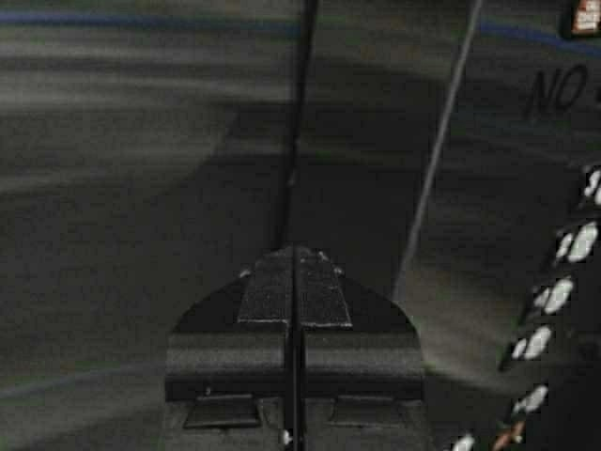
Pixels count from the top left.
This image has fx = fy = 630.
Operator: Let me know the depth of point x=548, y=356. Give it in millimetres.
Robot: 418 mm
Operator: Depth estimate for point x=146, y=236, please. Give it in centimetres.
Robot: 25.8 cm
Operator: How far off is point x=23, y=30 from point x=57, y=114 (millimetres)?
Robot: 29 mm
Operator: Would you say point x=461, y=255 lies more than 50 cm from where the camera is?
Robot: no
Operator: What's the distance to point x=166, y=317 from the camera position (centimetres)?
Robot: 28.9 cm
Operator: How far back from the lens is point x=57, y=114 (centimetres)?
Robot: 21.2 cm
